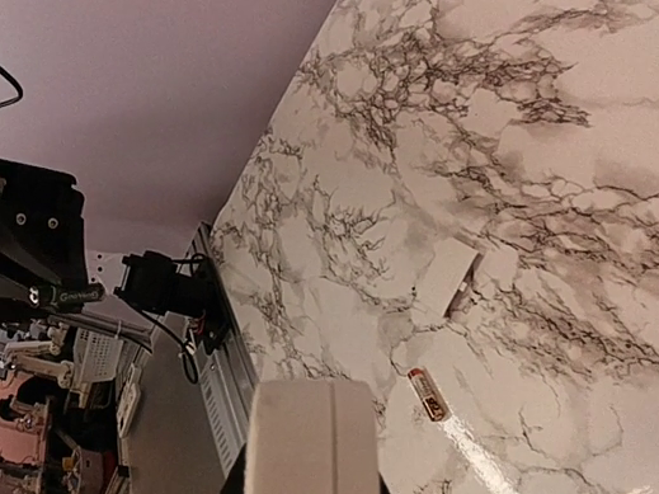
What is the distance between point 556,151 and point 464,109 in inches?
4.36

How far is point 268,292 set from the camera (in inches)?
21.27

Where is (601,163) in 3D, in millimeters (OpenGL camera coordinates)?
(179, 53, -246)

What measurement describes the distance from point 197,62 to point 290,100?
0.607 ft

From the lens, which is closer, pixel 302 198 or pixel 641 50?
pixel 641 50

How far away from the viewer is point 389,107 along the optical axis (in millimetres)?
458

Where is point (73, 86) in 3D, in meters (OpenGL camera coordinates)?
(-0.434, 0.274, -0.622)

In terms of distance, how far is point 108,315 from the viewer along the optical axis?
0.843 meters

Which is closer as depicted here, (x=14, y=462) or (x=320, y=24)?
(x=320, y=24)

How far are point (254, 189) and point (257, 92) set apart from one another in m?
0.207

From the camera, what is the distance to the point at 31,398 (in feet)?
9.339

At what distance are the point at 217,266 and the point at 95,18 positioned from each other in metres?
0.476

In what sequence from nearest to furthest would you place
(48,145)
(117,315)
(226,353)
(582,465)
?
(582,465) < (226,353) < (48,145) < (117,315)

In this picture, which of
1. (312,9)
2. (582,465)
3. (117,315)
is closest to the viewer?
(582,465)

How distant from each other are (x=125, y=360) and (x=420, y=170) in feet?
3.166

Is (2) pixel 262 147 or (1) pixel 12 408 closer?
(2) pixel 262 147

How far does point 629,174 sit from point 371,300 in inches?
9.35

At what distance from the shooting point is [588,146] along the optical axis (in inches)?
10.08

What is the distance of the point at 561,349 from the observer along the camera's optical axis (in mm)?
236

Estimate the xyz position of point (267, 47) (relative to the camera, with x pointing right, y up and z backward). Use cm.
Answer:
(-10.7, 35.8, -72.6)

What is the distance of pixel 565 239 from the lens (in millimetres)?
255

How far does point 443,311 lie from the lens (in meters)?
0.313

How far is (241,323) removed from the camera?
57.4cm
